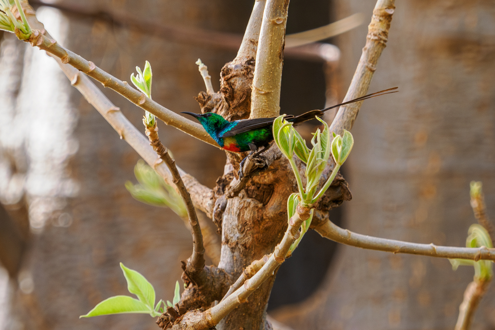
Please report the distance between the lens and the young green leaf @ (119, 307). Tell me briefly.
36 centimetres from the camera.
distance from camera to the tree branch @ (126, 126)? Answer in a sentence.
That's 42 centimetres.
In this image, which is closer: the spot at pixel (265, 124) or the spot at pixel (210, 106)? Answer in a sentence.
That's the spot at pixel (265, 124).
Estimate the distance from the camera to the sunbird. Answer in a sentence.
The camera is 34 centimetres from the sunbird.
